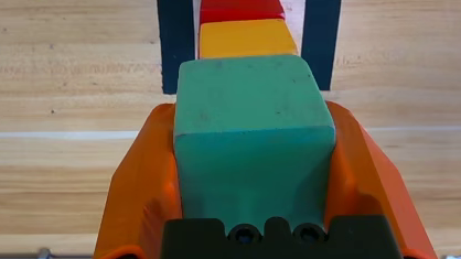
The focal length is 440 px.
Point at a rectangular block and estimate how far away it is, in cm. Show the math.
Location: (255, 126)
Edge pixels: (174, 147), (335, 137)
Apparent span = sqrt((335 - 174)**2 + (147 - 137)**2) = 161 px
True span ~ 4.1 cm
Depth = focal length * true span / apparent span = 440 * 4.1 / 161 = 11.2 cm
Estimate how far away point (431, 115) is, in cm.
27.6
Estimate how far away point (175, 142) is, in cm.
11.2
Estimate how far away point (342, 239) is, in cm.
7.7
